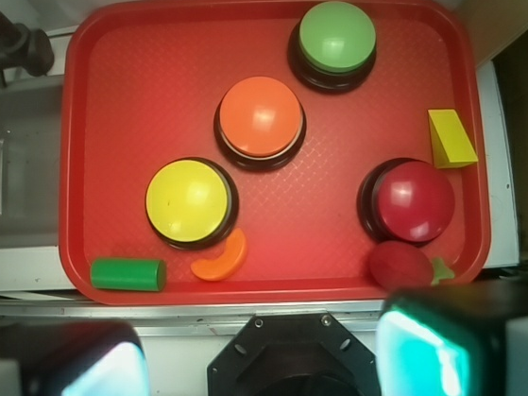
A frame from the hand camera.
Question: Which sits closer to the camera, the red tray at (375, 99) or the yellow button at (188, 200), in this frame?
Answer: the yellow button

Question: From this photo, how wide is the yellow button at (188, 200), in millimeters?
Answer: 67 mm

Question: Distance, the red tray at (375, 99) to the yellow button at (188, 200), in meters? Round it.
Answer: 0.21 m

